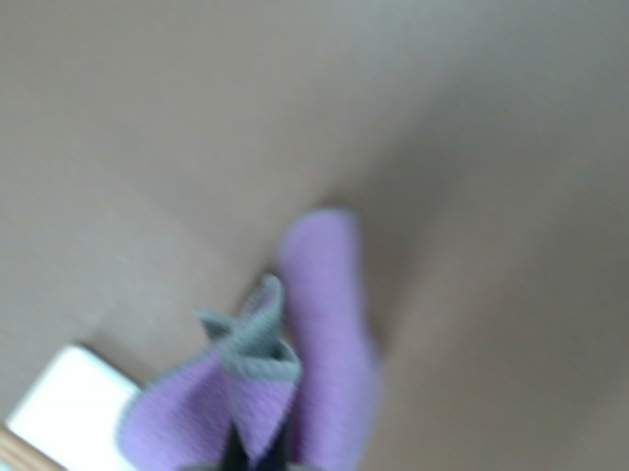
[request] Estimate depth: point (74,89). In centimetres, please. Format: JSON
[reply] {"estimate_cm": 35.3}
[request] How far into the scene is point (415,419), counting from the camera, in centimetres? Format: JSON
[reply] {"estimate_cm": 38.2}
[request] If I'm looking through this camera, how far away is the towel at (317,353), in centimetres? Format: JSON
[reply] {"estimate_cm": 34.7}
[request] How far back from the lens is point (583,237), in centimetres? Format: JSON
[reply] {"estimate_cm": 38.7}
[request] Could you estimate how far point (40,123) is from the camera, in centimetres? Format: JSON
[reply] {"estimate_cm": 35.1}
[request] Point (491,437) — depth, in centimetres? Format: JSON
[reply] {"estimate_cm": 38.7}
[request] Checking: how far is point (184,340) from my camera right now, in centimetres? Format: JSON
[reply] {"estimate_cm": 36.5}
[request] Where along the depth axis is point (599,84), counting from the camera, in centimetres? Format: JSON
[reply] {"estimate_cm": 38.4}
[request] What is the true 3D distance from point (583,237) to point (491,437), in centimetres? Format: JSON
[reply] {"estimate_cm": 16.0}
